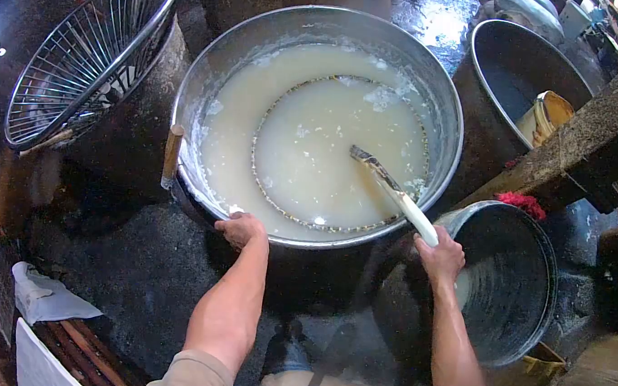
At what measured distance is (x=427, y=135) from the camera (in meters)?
0.81

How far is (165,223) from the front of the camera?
1331 millimetres

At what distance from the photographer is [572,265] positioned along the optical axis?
1.16 meters

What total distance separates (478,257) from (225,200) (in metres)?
1.06

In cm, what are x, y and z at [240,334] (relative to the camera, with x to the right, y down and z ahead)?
(-8.1, 16.4, 29.1)

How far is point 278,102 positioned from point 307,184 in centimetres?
29.8

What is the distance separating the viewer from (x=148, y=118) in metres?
0.87

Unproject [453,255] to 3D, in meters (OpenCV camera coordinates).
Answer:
(0.271, 0.113, 0.464)

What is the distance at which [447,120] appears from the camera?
715 mm

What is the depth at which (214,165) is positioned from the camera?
32.09 inches

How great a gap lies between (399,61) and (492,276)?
0.91 m

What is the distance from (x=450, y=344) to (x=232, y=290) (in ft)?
1.12

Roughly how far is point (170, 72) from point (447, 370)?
111.3 centimetres

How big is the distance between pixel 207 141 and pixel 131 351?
0.98 metres

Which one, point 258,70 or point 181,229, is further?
point 181,229

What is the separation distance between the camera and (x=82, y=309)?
890 mm

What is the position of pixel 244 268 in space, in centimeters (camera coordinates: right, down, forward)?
(-9.9, 11.6, 41.3)

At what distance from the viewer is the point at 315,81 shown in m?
0.88

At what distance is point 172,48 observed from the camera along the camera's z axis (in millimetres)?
822
